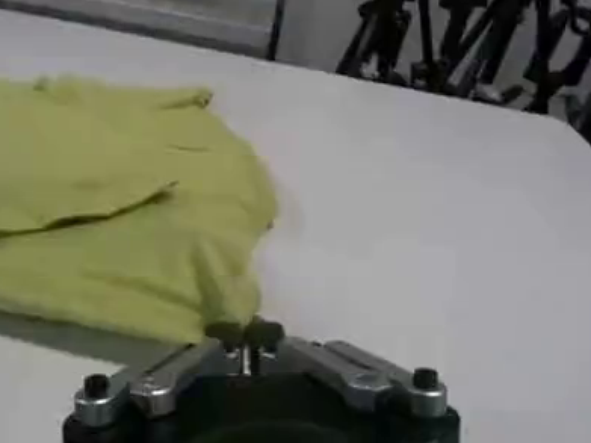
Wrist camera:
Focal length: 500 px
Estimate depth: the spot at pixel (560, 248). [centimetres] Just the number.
39.7

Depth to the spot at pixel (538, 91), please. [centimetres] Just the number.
130.9

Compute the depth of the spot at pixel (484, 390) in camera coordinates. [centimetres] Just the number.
25.6

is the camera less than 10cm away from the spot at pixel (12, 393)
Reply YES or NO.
NO

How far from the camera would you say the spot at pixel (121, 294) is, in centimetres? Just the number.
25.8

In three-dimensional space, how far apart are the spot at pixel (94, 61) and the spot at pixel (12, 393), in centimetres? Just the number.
45.9

